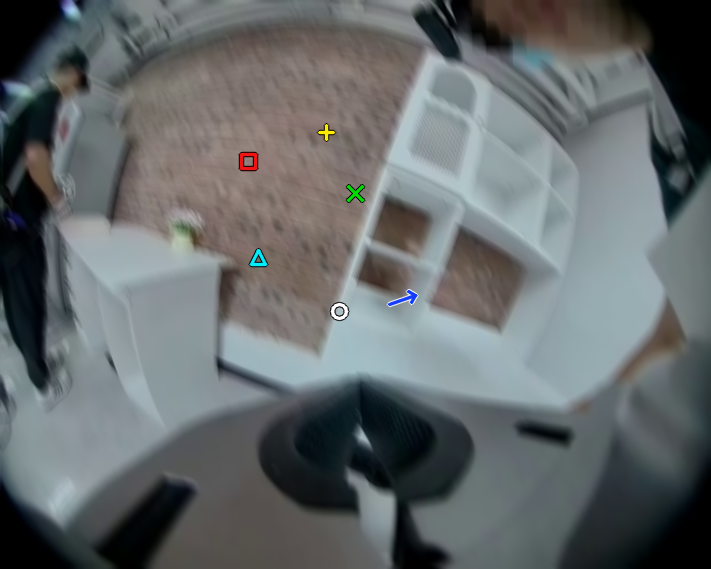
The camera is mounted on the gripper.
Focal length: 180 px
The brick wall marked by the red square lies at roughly 70.6cm from the camera.
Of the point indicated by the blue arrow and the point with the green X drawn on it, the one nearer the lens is the point indicated by the blue arrow.
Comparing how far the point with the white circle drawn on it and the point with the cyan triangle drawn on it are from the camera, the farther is the point with the cyan triangle drawn on it.
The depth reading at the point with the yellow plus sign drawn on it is 69.4cm.
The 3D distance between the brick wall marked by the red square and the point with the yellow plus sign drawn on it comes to 42.1cm.
